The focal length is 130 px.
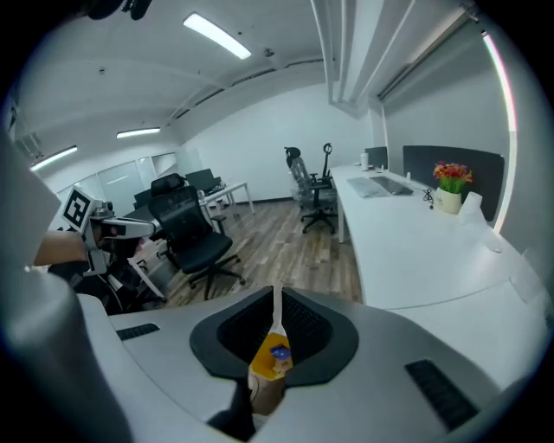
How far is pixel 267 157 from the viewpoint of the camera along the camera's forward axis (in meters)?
2.87

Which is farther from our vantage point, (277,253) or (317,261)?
(277,253)

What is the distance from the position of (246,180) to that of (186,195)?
2.32m

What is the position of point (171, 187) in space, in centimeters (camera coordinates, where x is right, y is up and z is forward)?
(-108.1, 38.1, 109.2)

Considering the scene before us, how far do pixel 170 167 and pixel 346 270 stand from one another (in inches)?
201.44

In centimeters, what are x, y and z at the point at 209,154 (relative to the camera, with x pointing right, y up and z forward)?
(-197.0, 203.1, 327.0)

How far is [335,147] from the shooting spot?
232.8 cm

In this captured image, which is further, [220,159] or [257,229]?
[220,159]

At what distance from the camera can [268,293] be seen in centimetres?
9.6

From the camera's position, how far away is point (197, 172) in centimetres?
198.7

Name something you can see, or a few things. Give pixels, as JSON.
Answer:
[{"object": "can", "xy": [262, 368]}, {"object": "blue wrapper", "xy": [280, 353]}]

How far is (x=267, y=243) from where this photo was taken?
1777mm

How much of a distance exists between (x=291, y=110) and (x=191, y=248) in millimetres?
3070

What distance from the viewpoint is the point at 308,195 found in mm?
1651

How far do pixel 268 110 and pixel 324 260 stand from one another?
3149 millimetres

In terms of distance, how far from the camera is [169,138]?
2.97 metres

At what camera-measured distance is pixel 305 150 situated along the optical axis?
2.56 metres

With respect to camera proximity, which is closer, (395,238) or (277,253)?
(395,238)
